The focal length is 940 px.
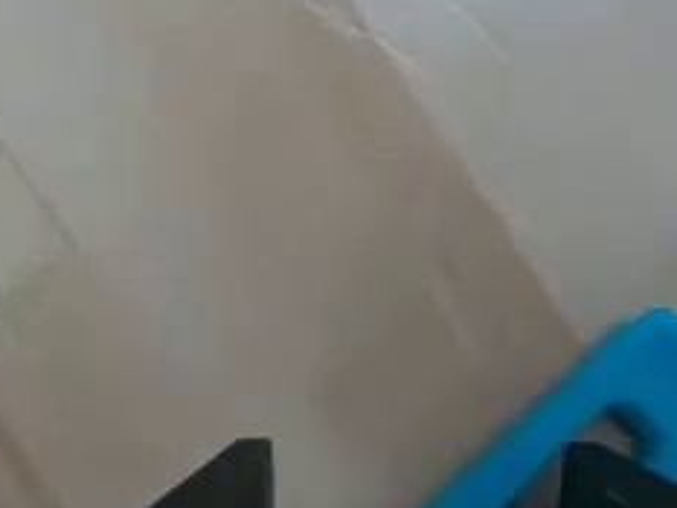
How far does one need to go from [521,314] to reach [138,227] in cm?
5.6

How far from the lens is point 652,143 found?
0.131m

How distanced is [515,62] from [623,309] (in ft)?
0.123

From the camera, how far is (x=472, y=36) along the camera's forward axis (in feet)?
0.432

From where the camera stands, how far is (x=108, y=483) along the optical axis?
0.140m

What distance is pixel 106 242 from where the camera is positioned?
138 mm

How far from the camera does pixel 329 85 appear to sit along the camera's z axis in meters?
0.133

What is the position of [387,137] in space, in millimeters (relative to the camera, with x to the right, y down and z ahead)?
(7, -16, 133)

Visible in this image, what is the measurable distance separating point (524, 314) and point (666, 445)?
0.086 feet

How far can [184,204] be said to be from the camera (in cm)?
13.6

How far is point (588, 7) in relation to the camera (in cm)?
13.0

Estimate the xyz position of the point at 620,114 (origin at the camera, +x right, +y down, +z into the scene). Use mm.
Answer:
(38, -19, 131)

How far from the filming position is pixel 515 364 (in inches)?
5.28

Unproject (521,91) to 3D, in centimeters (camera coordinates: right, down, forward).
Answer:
(2.5, -2.2, 13.2)

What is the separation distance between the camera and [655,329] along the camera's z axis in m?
0.127
